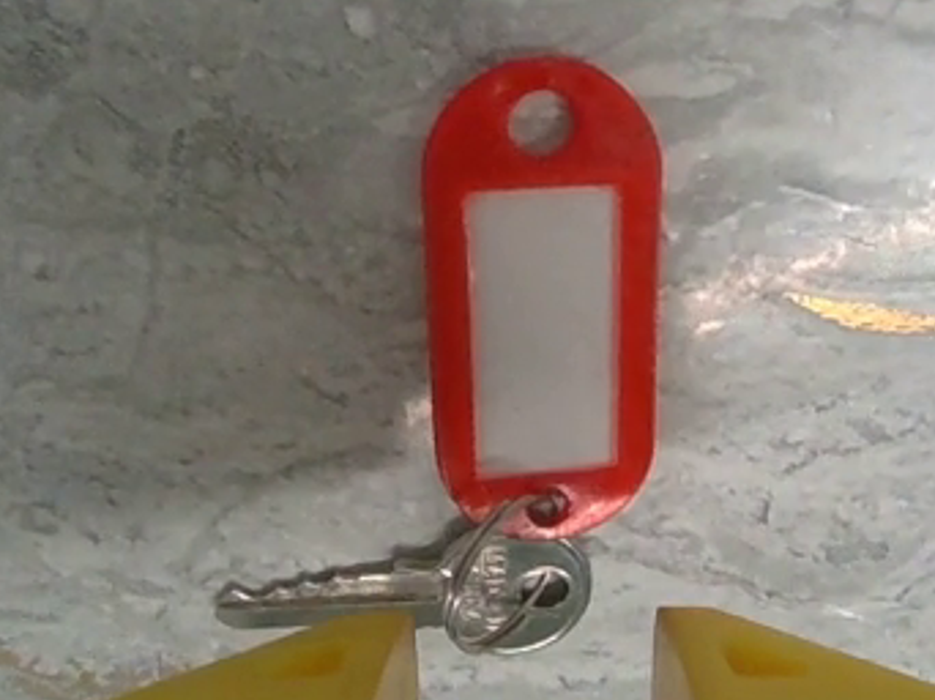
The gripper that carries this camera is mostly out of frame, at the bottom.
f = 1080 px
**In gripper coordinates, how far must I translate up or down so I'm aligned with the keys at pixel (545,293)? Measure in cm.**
2.4 cm up

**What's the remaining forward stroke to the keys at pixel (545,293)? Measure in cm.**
2.4 cm

